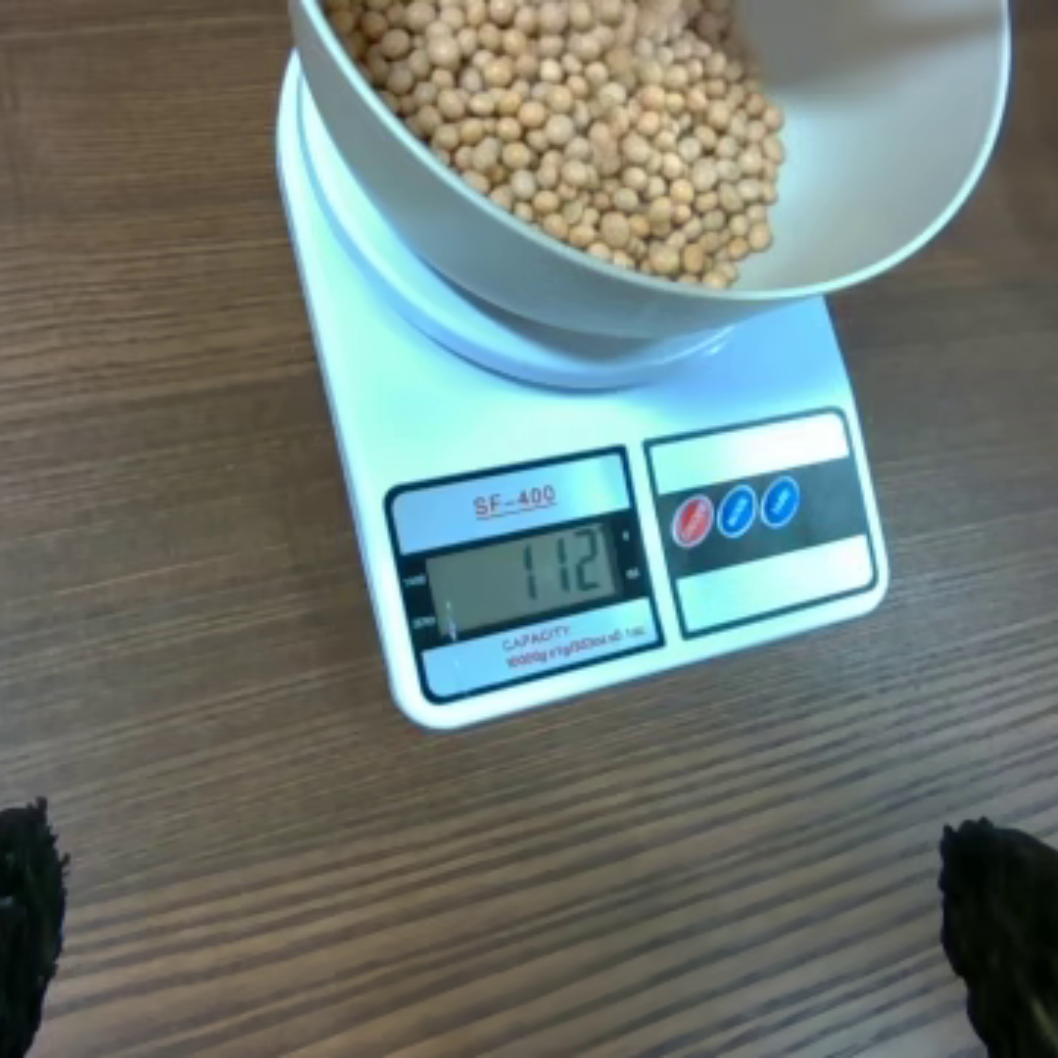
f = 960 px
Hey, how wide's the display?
1.9 centimeters

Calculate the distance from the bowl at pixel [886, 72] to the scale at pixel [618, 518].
13.4 centimeters

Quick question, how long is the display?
5.0 centimeters

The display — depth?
24.6 centimeters

